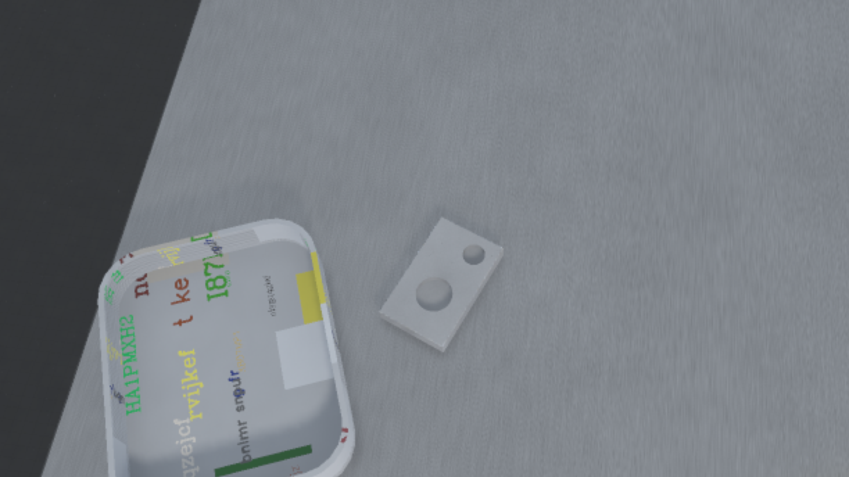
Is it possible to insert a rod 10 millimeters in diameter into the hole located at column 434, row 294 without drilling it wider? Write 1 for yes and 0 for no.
1
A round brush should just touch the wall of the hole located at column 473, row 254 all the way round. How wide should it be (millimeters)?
12 millimeters.
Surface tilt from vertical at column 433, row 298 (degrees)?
90 deg.
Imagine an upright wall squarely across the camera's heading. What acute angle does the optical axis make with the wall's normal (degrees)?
64 deg.
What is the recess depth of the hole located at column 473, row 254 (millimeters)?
5 millimeters.
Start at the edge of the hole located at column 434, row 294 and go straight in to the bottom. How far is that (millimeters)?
4 millimeters.
